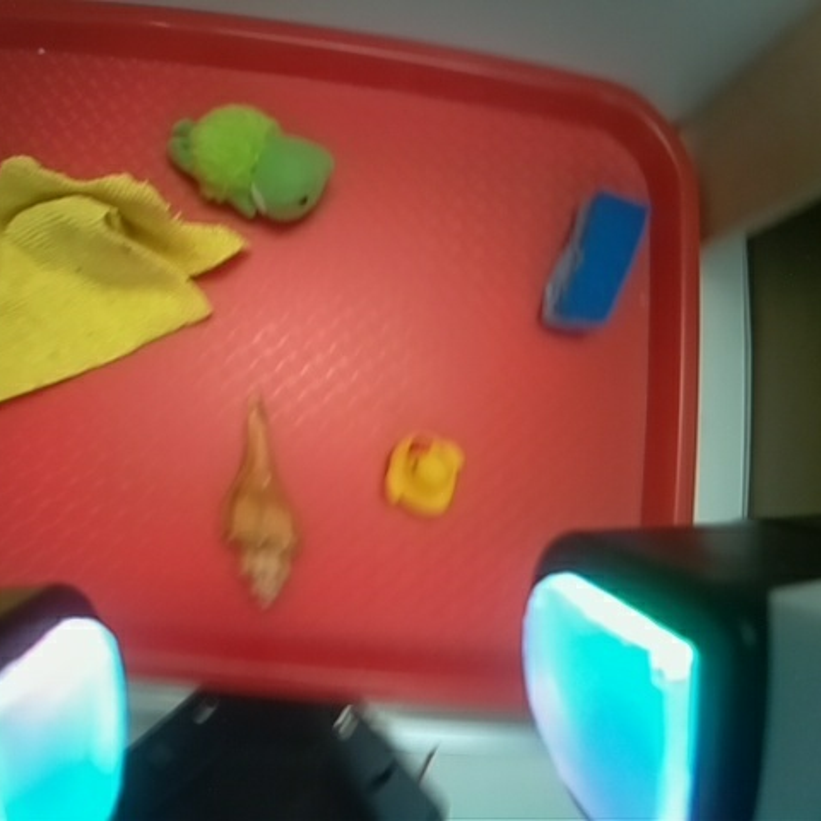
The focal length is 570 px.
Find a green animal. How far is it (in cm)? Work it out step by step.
Location: (248, 166)
Endpoints: (227, 203), (270, 117)
Apparent size = √((270 − 227)² + (203 − 117)²) = 96 px
Real size ≈ 4.1 cm
Depth = focal length × real size / apparent size = 570 × 4.1 / 96 = 24.3 cm
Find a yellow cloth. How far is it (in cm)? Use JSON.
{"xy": [40, 274], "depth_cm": 24.2}
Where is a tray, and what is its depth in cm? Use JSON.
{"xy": [378, 317], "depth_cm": 26.2}
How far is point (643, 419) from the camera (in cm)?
27.1
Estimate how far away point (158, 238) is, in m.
0.23
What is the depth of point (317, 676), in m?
0.24
